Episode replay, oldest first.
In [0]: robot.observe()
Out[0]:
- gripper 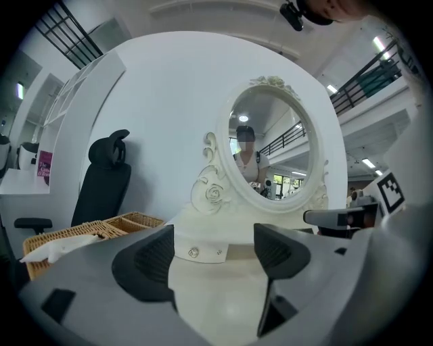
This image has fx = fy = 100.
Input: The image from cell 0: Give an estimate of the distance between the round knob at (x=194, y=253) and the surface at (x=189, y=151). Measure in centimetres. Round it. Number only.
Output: 36
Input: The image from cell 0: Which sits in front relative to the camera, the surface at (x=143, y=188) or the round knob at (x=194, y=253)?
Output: round knob at (x=194, y=253)
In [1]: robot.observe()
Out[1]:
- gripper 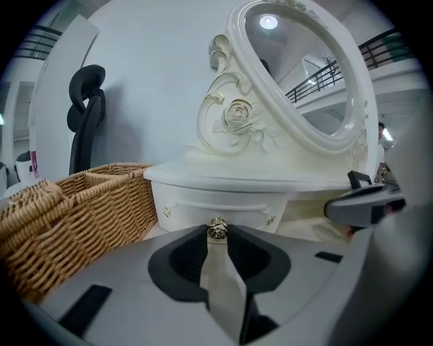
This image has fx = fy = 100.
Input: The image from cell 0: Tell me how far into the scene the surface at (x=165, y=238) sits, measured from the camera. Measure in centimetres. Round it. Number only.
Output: 7
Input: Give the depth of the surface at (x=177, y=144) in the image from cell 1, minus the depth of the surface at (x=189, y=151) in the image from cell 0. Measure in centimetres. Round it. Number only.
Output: -15
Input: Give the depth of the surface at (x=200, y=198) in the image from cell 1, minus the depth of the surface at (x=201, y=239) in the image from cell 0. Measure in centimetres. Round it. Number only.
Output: -11
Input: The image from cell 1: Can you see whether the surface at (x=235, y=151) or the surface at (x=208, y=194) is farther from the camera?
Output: surface at (x=235, y=151)
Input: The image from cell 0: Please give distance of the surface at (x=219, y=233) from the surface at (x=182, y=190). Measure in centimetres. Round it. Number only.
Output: 23
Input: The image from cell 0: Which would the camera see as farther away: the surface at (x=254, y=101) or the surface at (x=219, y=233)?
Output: surface at (x=254, y=101)
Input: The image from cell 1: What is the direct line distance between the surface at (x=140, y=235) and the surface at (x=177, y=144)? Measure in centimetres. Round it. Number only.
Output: 23
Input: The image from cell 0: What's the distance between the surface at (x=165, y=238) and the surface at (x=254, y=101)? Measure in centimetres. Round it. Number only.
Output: 62
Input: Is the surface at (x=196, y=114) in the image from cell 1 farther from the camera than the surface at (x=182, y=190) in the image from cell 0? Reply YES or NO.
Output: NO.
